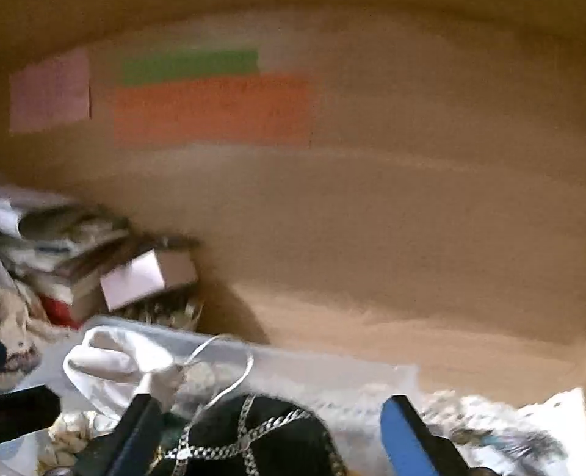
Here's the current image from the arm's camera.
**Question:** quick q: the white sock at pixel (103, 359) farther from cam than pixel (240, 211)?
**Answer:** nope

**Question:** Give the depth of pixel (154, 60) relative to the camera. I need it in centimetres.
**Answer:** 32.9 cm

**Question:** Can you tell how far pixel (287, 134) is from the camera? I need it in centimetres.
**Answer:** 33.7 cm

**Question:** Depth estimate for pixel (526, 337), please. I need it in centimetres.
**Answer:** 35.6 cm

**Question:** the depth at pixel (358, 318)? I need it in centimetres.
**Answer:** 39.0 cm

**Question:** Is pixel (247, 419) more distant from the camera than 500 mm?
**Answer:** nope

